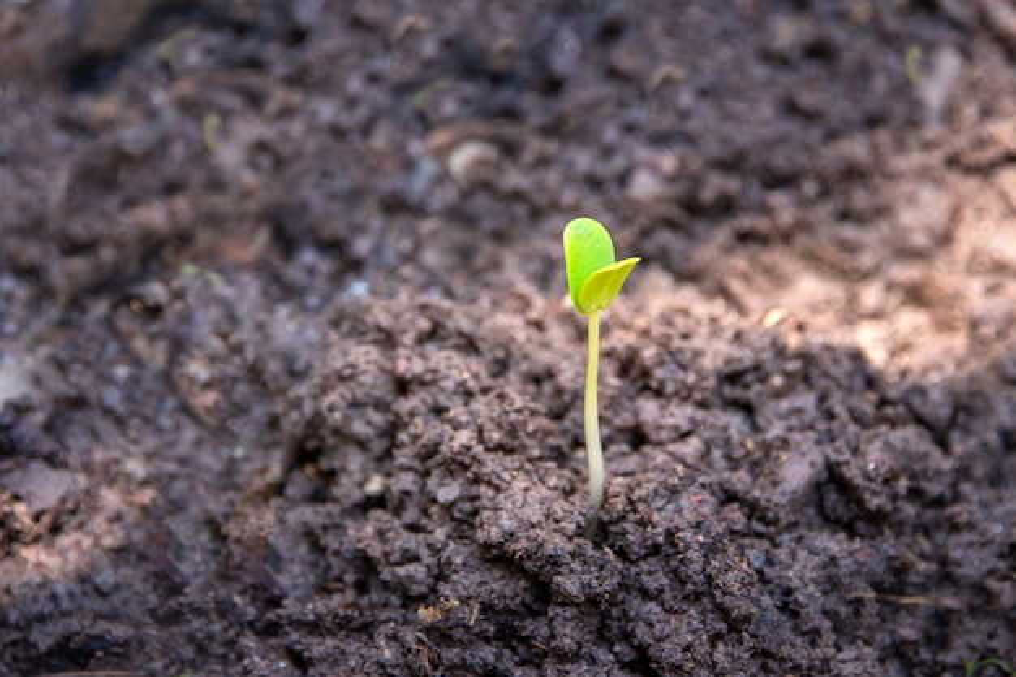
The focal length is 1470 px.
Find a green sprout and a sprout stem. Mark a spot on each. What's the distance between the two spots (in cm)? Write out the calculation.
Green sprout: pixel (589, 301), depth: about 29.1 cm
Sprout stem: pixel (593, 426), depth: about 30.5 cm
Offset in the image plane: about 2.6 cm
Depth offset = 30.5 - 29.1 = 1.4 cm
Distance = sqrt(offset in the image plane^2 + depth offset^2) = sqrt(2.6^2 + 1.4^2) = 3.0 cm
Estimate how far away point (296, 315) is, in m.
0.385
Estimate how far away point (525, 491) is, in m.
0.317
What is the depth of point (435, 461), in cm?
32.6
